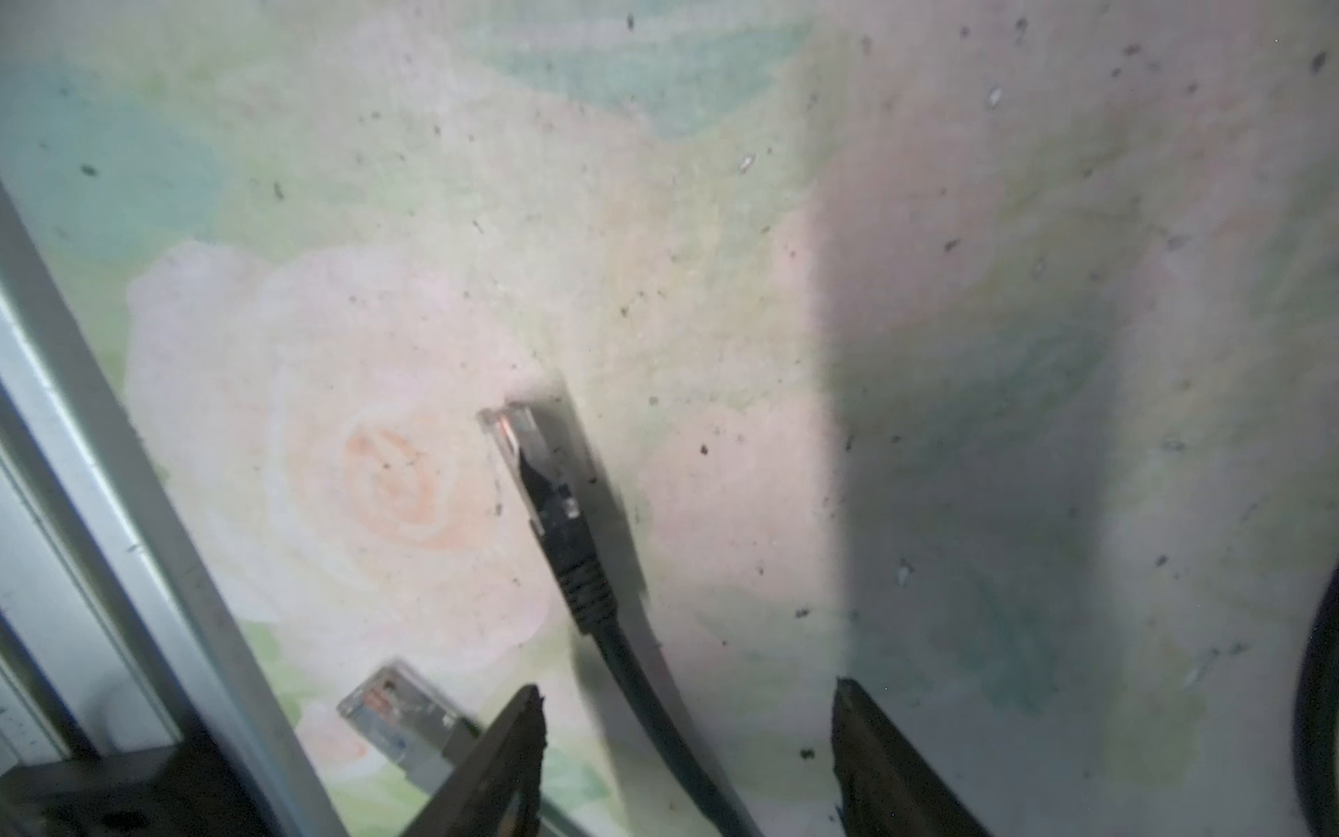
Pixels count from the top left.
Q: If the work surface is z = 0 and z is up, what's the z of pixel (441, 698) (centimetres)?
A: It's 0.0 cm up.
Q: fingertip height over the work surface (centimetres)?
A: The drop is 1.6 cm.
